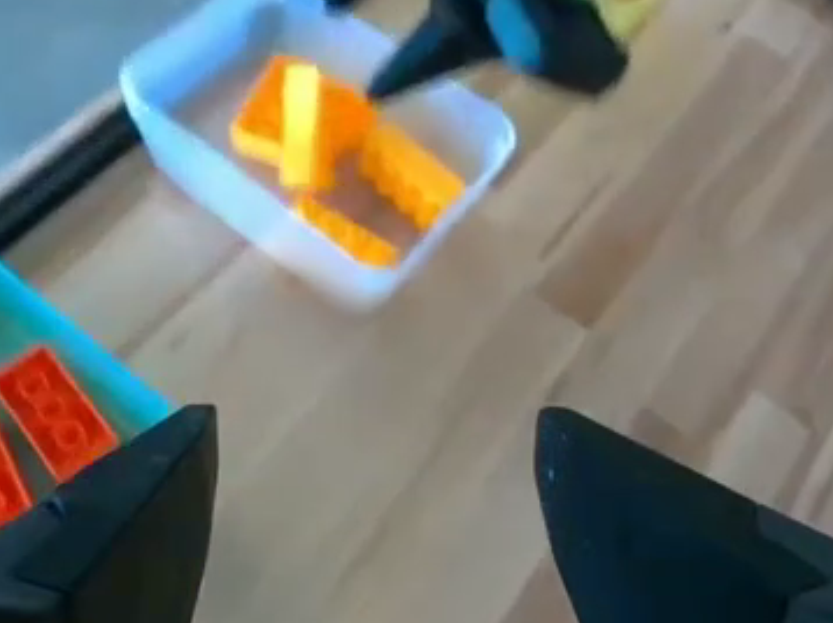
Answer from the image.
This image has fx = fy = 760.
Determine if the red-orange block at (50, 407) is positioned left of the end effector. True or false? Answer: True
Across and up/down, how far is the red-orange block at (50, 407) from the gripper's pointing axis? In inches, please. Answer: 5.4 inches left; 4.2 inches down
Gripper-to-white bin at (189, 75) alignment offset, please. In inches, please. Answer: 3.5 inches left; 1.4 inches up
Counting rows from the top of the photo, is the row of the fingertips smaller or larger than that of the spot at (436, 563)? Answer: Smaller
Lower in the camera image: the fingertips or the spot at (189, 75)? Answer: The fingertips
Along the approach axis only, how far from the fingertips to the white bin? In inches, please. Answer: 14.6 inches
